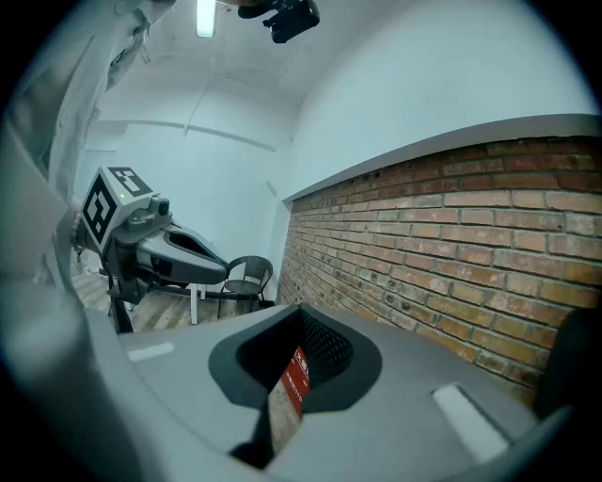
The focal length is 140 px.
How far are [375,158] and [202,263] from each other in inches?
26.54

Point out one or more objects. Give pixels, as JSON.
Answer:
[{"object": "red box", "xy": [294, 375]}]

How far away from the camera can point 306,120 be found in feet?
4.586

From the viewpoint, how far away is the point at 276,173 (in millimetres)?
1727

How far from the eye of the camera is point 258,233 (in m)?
1.711

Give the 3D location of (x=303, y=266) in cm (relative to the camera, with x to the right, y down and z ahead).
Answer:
(-0.1, 27.0, 125.3)

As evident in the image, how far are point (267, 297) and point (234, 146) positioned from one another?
6.545 feet

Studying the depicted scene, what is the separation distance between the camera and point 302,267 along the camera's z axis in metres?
1.260

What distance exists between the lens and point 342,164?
705 millimetres

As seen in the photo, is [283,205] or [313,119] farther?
[283,205]

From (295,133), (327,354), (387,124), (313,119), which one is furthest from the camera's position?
(295,133)

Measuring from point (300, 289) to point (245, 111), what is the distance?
7.566 ft

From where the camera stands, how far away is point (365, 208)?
2.357ft

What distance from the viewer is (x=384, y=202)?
613 millimetres

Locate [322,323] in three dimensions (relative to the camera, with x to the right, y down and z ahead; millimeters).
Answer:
(12, 58, 85)

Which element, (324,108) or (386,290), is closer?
(386,290)

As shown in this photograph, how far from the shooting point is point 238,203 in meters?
1.594

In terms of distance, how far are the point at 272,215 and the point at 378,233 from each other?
138.2cm
